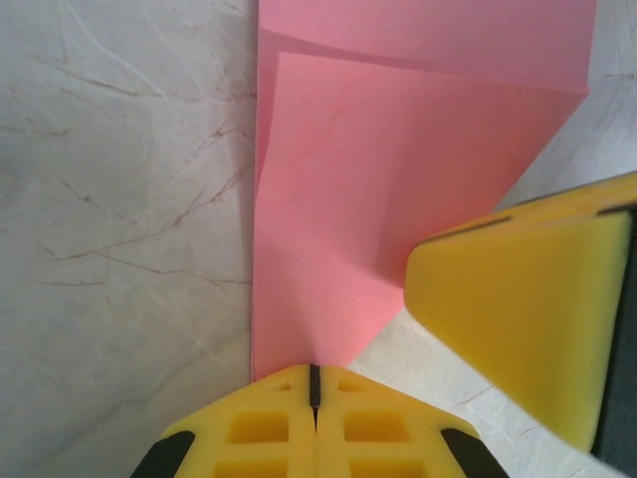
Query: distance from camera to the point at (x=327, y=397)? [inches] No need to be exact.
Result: 3 inches.
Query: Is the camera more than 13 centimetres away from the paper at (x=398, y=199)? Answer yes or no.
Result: No.
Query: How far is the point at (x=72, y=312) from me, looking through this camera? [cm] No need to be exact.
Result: 7 centimetres.
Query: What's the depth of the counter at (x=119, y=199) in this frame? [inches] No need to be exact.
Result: 3 inches.
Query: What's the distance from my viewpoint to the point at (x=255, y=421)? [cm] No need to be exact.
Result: 7 centimetres.
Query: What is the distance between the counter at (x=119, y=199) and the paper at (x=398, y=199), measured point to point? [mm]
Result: 61 millimetres.
